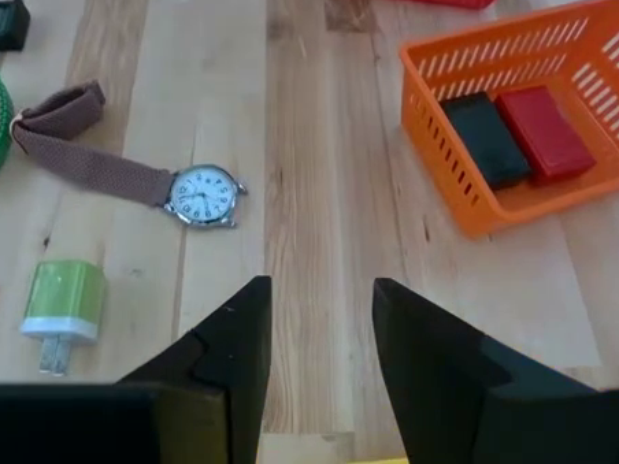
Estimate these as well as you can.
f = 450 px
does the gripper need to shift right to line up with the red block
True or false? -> True.
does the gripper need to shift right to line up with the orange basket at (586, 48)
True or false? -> True.
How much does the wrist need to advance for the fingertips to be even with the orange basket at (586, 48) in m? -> About 0.210 m.
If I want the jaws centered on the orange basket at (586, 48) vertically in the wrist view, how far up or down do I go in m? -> 0.059 m up.
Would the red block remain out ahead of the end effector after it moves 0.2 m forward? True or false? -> False.
